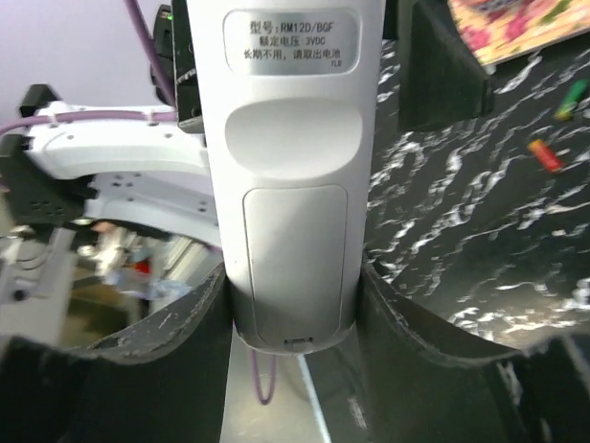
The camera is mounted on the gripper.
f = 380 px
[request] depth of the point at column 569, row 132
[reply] approximately 0.390 metres
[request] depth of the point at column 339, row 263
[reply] approximately 0.116 metres
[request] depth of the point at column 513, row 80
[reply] approximately 0.460 metres
